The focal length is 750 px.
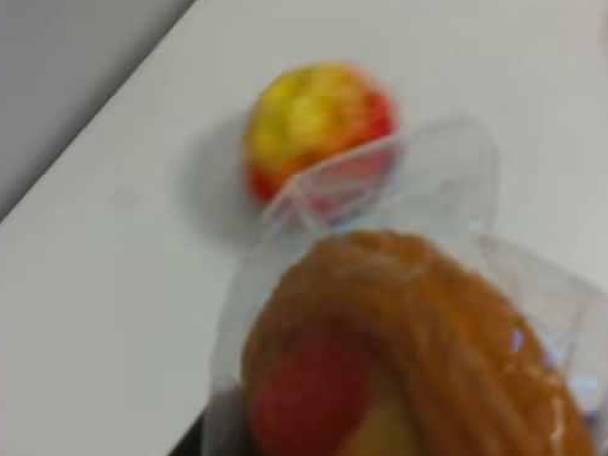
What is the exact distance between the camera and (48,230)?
1.105ft

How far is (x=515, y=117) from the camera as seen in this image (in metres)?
0.349

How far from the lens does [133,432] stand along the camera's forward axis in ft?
1.005

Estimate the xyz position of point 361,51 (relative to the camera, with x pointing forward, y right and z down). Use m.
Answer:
(0.356, 0.027, -0.084)

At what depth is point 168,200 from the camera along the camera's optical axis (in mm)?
339

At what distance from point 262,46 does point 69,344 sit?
162 mm

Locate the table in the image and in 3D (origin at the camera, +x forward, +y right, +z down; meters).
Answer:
[76,345], at (0.318, -0.095, 0.050)

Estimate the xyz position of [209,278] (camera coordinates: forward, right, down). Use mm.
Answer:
(332, -42, 22)

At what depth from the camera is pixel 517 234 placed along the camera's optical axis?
13.44 inches

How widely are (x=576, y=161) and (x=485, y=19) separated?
81 millimetres

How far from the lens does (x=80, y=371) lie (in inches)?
12.38

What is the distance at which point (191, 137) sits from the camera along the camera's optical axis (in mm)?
346

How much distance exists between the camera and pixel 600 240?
0.340 metres

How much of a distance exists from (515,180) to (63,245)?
0.205m

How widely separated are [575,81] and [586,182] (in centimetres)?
5.0
